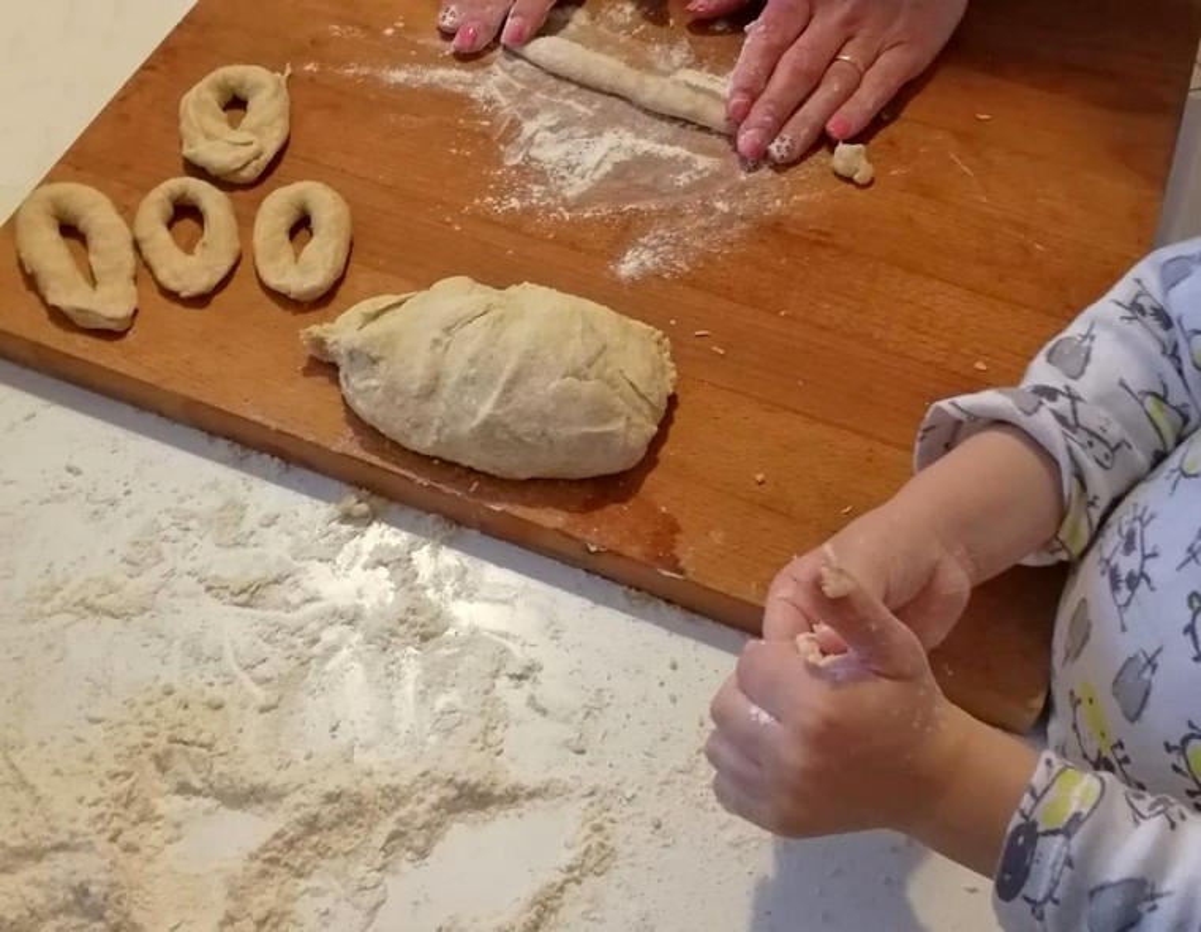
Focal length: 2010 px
the dough scrap @ (503, 378) measured length (cm) ... 17.6
the dough ring with hole @ (64, 266) measured length (cm) ... 8.5
the rolled dough rope @ (629, 81) width (real) (cm) ... 1.8
the dough scrap @ (503, 378) / the rolled dough rope @ (629, 81) distance (cm) ... 24.6
width of the dough scrap @ (503, 378) in scene (cm) ... 9.2
the dough ring with hole @ (64, 266) est. width (cm) ... 5.6
depth reading for the rolled dough rope @ (629, 81) (cm) ... 113.5
